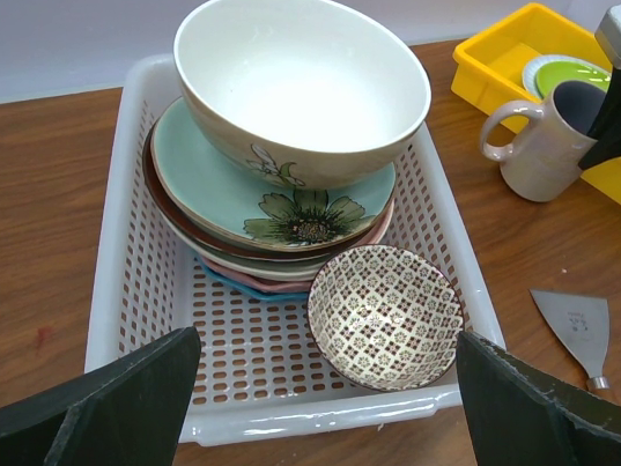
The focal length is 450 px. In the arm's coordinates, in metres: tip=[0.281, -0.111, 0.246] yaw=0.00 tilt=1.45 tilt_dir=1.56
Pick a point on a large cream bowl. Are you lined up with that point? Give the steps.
Large cream bowl: at (298, 86)
Spot straight below the gripper: (300, 439)
Error right in the image ≈ -0.021 m
Error up in the image ≈ 0.280 m
Image right, in the arm's axes = (cos(yaw), sin(yaw)) = (cos(0.00), sin(0.00)) = (1.000, 0.000)
Image up, in the arm's axes = (-sin(yaw), cos(yaw)) = (0.000, 1.000)
Move = error right * image right + error up * image up = -0.021 * (1.000, 0.000) + 0.280 * (0.000, 1.000) = (-0.021, 0.280) m
Goal = tip + move = (0.281, -0.111) + (-0.021, 0.280) = (0.260, 0.169) m
Distance to move = sqrt((-0.021)^2 + 0.280^2) = 0.281 m
Lined up (within 0.02 m)? 0.281 >= 0.02, so no
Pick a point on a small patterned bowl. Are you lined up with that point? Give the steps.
Small patterned bowl: at (385, 317)
Spot straight below the gripper: (300, 439)
Error right in the image ≈ 0.067 m
Error up in the image ≈ 0.113 m
Image right, in the arm's axes = (cos(yaw), sin(yaw)) = (cos(0.00), sin(0.00)) = (1.000, 0.000)
Image up, in the arm's axes = (-sin(yaw), cos(yaw)) = (0.000, 1.000)
Move = error right * image right + error up * image up = 0.067 * (1.000, 0.000) + 0.113 * (0.000, 1.000) = (0.067, 0.113) m
Goal = tip + move = (0.281, -0.111) + (0.067, 0.113) = (0.348, 0.002) m
Distance to move = sqrt(0.067^2 + 0.113^2) = 0.131 m
Lined up (within 0.02 m)? 0.131 >= 0.02, so no
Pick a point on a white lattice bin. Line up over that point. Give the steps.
White lattice bin: at (265, 384)
Spot straight below the gripper: (300, 439)
Error right in the image ≈ -0.026 m
Error up in the image ≈ 0.065 m
Image right, in the arm's axes = (cos(yaw), sin(yaw)) = (cos(0.00), sin(0.00)) = (1.000, 0.000)
Image up, in the arm's axes = (-sin(yaw), cos(yaw)) = (0.000, 1.000)
Move = error right * image right + error up * image up = -0.026 * (1.000, 0.000) + 0.065 * (0.000, 1.000) = (-0.026, 0.065) m
Goal = tip + move = (0.281, -0.111) + (-0.026, 0.065) = (0.255, -0.046) m
Distance to move = sqrt((-0.026)^2 + 0.065^2) = 0.070 m
Lined up already (within 0.02 m)? 0.070 >= 0.02, so no
